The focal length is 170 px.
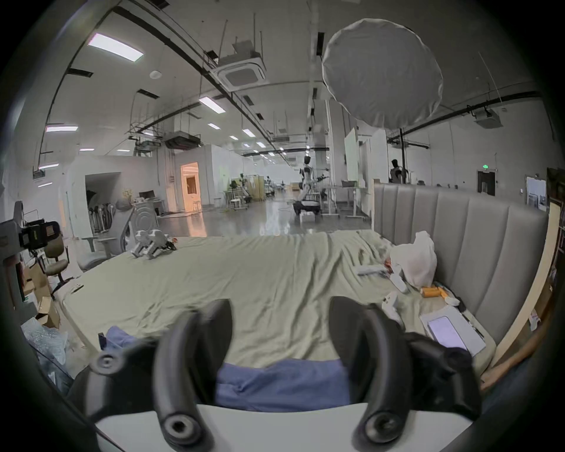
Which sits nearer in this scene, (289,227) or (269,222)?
(289,227)

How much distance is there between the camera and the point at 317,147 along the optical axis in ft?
21.826

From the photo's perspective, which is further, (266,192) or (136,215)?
(266,192)

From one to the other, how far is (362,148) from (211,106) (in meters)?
4.289

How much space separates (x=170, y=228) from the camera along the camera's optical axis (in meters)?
4.184

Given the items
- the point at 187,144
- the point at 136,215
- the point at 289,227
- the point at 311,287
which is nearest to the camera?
the point at 311,287

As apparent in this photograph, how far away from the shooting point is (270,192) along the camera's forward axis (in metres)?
7.024

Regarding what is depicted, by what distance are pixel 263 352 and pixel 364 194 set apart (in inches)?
161.73

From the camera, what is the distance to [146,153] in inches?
220.00

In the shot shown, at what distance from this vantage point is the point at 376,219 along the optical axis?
41.56 inches

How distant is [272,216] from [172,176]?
5607mm

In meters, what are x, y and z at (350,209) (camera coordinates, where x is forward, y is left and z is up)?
(4.515, -1.919, 0.486)

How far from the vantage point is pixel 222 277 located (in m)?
0.666

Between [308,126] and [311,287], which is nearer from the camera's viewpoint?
[311,287]

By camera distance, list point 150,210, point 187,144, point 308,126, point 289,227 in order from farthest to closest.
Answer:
point 308,126, point 187,144, point 289,227, point 150,210

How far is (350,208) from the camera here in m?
4.577

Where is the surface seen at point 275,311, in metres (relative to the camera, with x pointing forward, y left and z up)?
(0.465, 0.021, -0.257)

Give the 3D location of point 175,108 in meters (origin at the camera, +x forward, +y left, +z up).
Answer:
(4.734, 4.345, 4.795)

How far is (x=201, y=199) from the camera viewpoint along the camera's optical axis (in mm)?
6800

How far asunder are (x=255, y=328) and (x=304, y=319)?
139 mm

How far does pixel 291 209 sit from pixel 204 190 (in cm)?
417.9

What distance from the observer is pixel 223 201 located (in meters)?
6.862

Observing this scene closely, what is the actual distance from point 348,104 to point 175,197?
7968 millimetres
